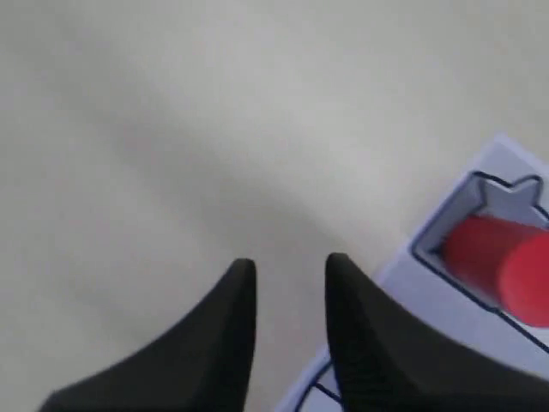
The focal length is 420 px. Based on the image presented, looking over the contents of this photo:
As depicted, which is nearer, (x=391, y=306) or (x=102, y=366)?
(x=391, y=306)

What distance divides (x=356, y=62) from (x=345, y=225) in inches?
2.99

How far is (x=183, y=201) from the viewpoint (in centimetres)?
20.1

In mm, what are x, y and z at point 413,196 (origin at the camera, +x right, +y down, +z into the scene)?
(65, 3, 199)

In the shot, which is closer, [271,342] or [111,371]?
[111,371]

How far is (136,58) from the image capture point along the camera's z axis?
0.20m

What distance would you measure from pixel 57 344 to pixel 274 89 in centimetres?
16.1

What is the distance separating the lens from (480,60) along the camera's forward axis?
0.20 meters

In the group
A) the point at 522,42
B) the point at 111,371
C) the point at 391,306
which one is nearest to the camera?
the point at 111,371

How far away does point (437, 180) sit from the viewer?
19.8 cm

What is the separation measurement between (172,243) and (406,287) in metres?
0.11

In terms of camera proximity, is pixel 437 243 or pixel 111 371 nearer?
pixel 111 371

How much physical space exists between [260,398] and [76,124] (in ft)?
0.52

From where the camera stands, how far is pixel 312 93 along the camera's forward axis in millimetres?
197

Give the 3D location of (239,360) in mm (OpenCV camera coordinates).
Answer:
(-7, 36, 89)

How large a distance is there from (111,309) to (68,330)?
0.076 feet

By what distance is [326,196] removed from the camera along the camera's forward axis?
20.0 centimetres

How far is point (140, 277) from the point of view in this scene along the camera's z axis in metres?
0.20

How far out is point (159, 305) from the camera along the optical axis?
8.04 inches

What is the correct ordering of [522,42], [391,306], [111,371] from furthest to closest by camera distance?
[522,42] → [391,306] → [111,371]

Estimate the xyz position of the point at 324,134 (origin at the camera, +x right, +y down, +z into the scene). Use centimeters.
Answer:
(2.4, -2.6, 19.8)

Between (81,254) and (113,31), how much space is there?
0.11 metres

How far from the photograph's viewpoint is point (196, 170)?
0.657 feet
